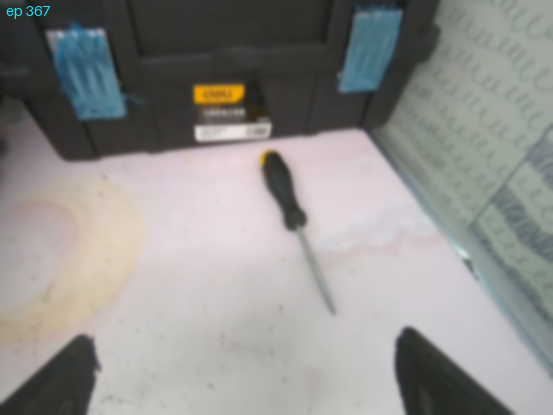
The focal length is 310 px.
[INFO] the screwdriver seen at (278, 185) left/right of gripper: Right.
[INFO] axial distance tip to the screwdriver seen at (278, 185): 8 inches.
